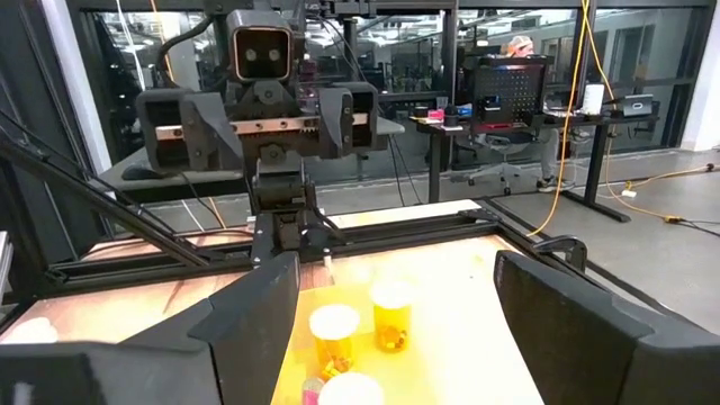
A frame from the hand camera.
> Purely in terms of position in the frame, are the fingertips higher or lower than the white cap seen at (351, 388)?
higher
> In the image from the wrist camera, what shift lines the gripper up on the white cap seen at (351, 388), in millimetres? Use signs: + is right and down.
[-22, 159]
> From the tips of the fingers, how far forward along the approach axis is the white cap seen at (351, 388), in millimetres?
99
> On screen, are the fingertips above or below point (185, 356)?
above
